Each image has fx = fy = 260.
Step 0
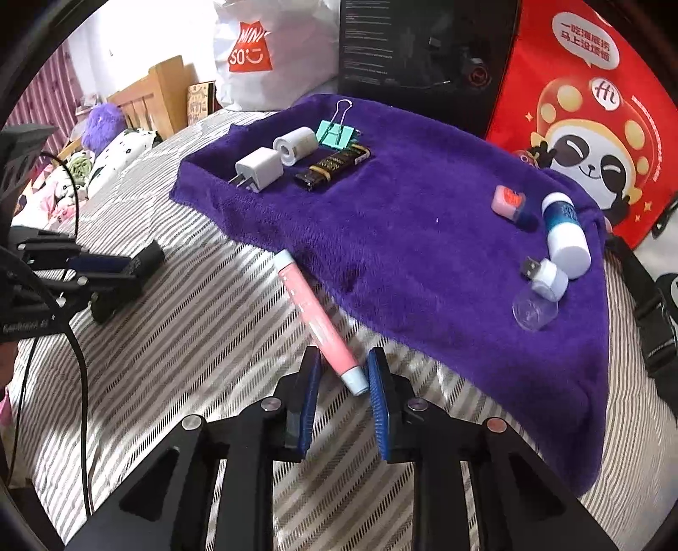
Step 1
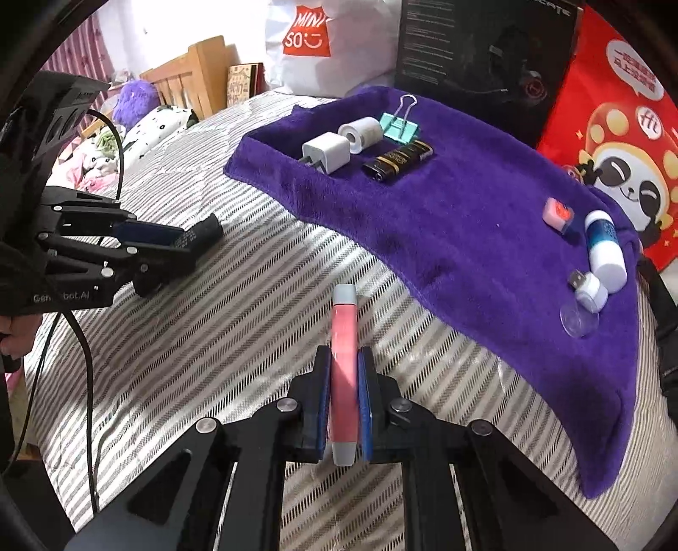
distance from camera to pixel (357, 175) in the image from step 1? About 19.6cm from the camera.
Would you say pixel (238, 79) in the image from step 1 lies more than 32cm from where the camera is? Yes.
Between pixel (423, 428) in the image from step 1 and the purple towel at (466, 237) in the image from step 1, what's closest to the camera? Pixel (423, 428) in the image from step 1, I think.
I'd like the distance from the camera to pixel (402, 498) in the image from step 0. About 8.8cm from the camera.
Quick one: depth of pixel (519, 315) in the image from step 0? Roughly 13.5cm from the viewpoint.
